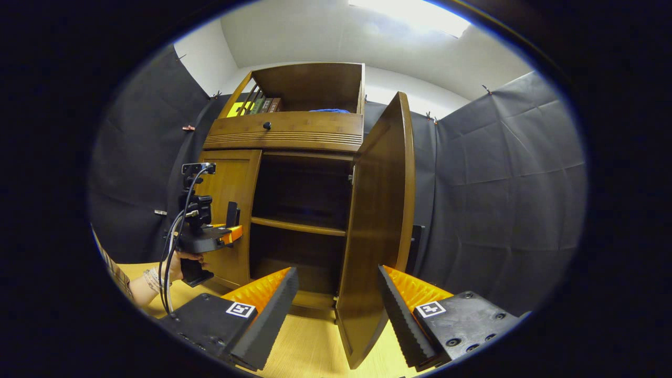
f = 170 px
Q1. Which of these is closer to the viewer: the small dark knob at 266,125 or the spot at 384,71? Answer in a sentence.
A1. Looking at the small dark knob at 266,125 and the spot at 384,71, what sits nearer the lens is the small dark knob at 266,125.

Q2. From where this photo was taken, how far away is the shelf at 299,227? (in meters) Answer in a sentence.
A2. The image puts the shelf at 299,227 at a depth of 0.440 metres.

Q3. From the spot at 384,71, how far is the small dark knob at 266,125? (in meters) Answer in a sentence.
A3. The estimated distance from the small dark knob at 266,125 to the spot at 384,71 is 2.210 metres.

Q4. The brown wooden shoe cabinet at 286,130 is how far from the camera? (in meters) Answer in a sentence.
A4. The brown wooden shoe cabinet at 286,130 sits 0.458 metres from the camera.

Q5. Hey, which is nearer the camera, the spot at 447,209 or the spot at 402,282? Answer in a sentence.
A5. For the spot at 447,209 versus the spot at 402,282, closer to the camera is the spot at 402,282.

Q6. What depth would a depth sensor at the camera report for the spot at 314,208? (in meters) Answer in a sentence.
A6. The spot at 314,208 has a depth from the camera of 0.785 metres.

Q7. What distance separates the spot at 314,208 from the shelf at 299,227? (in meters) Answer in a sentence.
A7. As the crow flies, the spot at 314,208 to the shelf at 299,227 is 0.346 metres.

